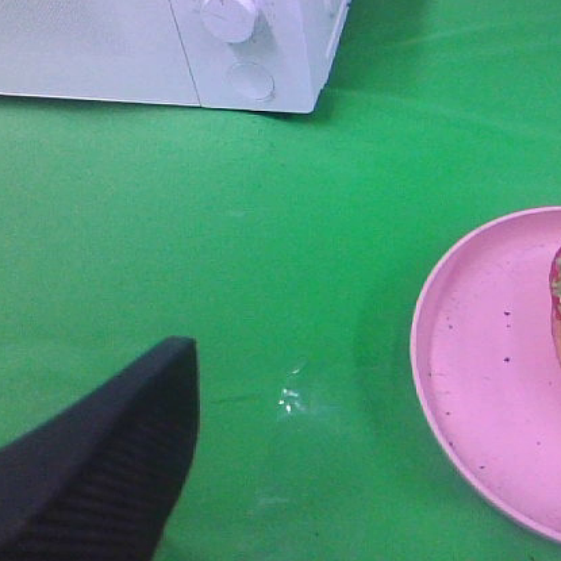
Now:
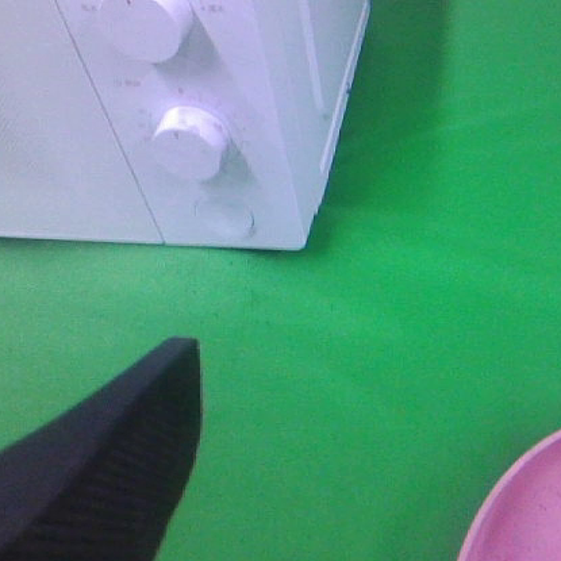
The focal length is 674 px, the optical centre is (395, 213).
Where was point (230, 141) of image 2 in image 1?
[261, 13]
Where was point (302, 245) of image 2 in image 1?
[310, 110]
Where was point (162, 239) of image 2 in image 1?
[200, 102]
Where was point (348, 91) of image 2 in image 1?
[348, 4]
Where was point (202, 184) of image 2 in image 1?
[235, 51]
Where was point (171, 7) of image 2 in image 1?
out of view
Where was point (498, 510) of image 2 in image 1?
[450, 269]
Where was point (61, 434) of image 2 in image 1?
on the gripper
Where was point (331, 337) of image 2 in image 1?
[332, 175]
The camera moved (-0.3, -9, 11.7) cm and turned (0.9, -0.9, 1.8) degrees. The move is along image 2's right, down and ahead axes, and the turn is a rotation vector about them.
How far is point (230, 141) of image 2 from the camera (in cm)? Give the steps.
Match in image 1: (261, 13)
Lens distortion: small
With the camera's turn undone = (261, 13) rotated by (-0.9, 0.9, -1.8) degrees = (267, 29)
Disparity in y = 29 - 141 = -112 px
Pixels from centre = 29 - 213 = -184 px
Depth = (focal length * move down - pixels from centre * move ahead) / disparity = (674 * (-9) - (-184) * 11.7) / (-112) = (-6066 - (-2152.8)) / (-112) = -3913.2 / (-112) = 34.9 cm
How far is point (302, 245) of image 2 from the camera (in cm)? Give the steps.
Match in image 1: (310, 110)
Lens distortion: small
With the camera's turn undone = (310, 110) rotated by (-0.9, 0.9, -1.8) degrees = (318, 124)
Disparity in y = 124 - 245 = -121 px
Pixels from centre = 124 - 213 = -89 px
Depth = (focal length * move down - pixels from centre * move ahead) / disparity = (674 * (-9) - (-89) * 11.7) / (-121) = (-6066 - (-1041.3)) / (-121) = -5024.7 / (-121) = 41.5 cm
